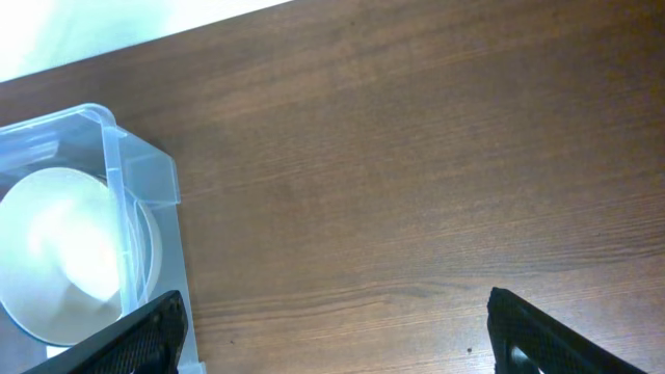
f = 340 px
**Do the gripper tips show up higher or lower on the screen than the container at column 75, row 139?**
lower

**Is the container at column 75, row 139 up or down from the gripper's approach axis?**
down

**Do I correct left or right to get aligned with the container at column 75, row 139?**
left

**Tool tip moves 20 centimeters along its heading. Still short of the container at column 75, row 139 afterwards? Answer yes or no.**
yes

